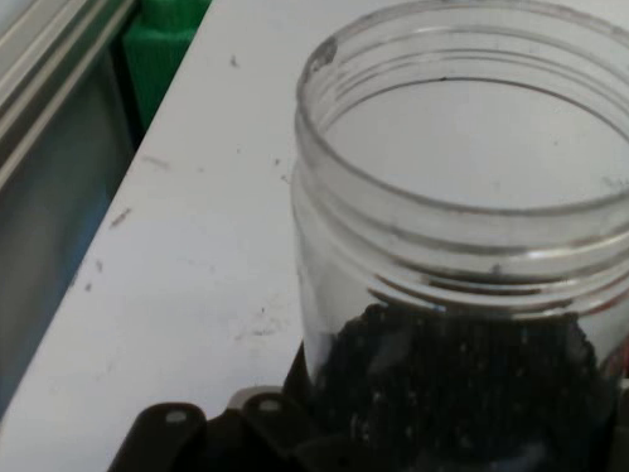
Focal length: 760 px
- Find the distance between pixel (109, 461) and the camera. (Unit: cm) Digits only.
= 31
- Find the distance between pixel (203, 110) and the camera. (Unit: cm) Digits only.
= 51
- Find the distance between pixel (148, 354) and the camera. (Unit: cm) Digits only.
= 35
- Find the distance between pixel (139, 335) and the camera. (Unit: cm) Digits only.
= 36
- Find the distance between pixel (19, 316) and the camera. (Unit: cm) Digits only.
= 75
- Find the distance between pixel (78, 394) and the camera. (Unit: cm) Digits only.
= 34
